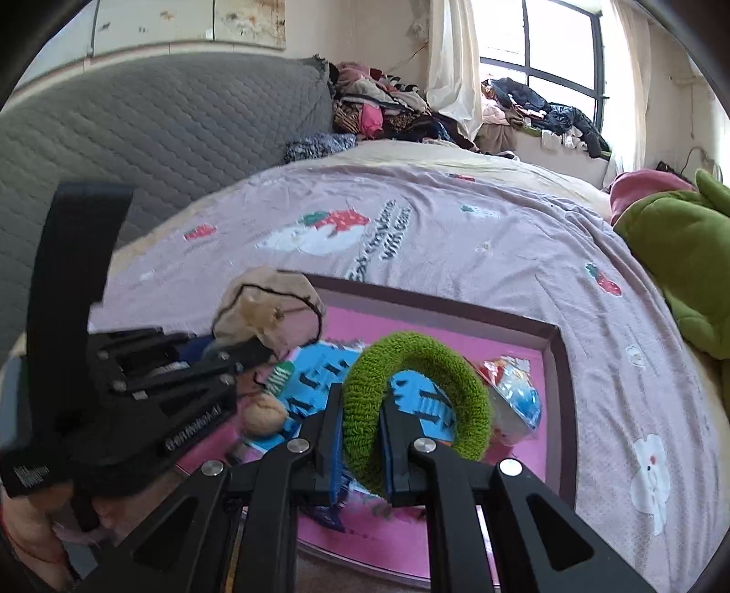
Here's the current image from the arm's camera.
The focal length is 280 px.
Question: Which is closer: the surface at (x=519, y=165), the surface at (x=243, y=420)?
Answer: The surface at (x=243, y=420)

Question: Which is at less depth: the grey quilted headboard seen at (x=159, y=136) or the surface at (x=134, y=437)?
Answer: The surface at (x=134, y=437)

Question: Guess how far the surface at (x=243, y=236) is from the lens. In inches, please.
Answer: 17 inches

